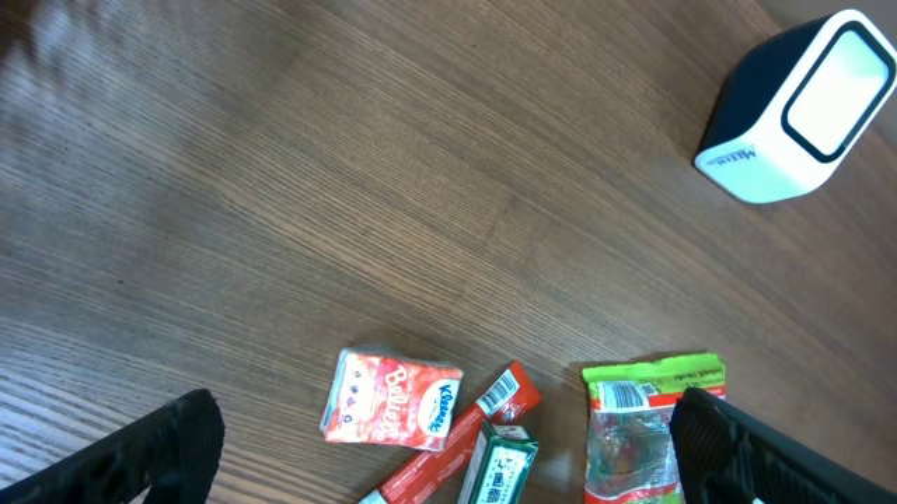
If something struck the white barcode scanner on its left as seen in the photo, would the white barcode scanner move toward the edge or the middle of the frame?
the edge

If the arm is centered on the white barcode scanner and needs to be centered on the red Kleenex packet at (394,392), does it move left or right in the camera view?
left

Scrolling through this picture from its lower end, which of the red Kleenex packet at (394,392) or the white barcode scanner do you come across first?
the red Kleenex packet

